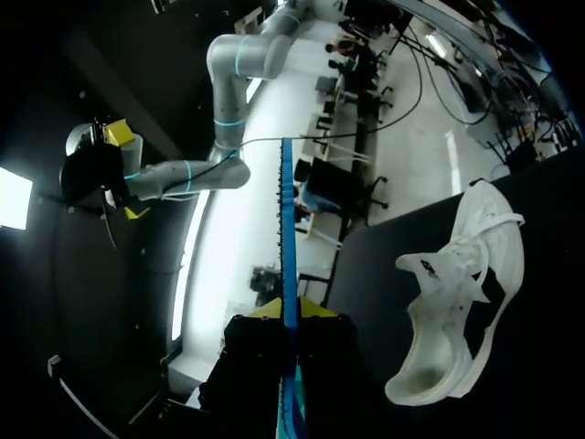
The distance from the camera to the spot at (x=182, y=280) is 2626 mm.
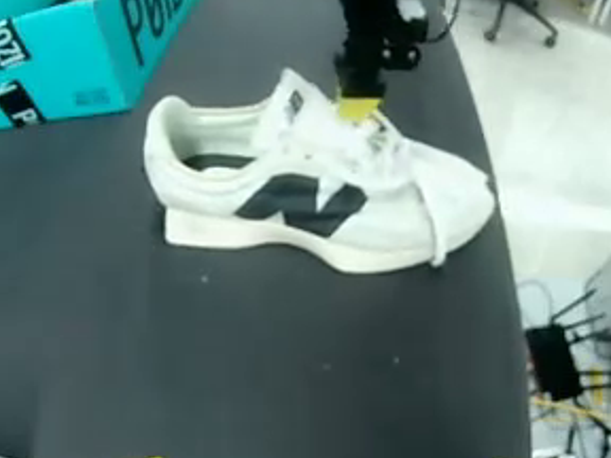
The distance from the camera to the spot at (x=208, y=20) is 615 mm.
